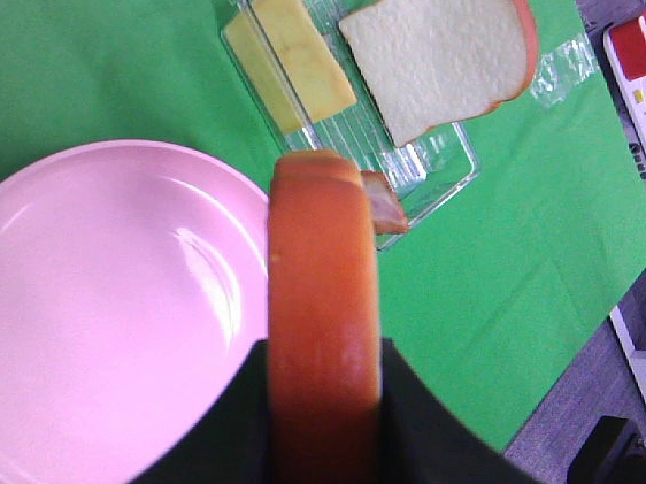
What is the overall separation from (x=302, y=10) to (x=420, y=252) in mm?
219

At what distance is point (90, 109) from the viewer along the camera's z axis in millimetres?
324

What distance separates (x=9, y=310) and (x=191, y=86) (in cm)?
17.1

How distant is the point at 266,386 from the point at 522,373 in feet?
1.56

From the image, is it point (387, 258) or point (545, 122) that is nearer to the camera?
point (387, 258)

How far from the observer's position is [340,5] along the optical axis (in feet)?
1.45

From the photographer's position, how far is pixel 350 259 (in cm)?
9.0

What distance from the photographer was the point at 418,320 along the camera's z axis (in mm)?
454

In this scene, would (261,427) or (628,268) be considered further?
(628,268)

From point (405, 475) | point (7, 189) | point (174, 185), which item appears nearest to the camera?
point (405, 475)

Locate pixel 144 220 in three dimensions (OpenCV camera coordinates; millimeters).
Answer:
(-102, -13, 324)

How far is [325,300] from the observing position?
88mm

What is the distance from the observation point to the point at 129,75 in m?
0.34

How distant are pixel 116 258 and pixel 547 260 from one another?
0.42 m

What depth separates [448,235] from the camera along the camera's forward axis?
1.591 ft

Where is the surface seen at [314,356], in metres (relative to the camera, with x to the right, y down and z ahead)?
(-0.001, 0.018, 0.087)

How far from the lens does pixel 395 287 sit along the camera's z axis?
444mm

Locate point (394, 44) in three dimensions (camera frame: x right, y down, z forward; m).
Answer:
(0.052, -0.144, 0.412)

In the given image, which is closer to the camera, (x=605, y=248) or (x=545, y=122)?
(x=545, y=122)

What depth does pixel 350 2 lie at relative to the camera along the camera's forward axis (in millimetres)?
447

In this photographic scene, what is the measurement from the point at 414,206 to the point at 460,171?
0.174 ft

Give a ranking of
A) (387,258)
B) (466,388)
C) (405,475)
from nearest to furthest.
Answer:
(405,475)
(387,258)
(466,388)

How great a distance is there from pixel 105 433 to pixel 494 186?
15.21 inches
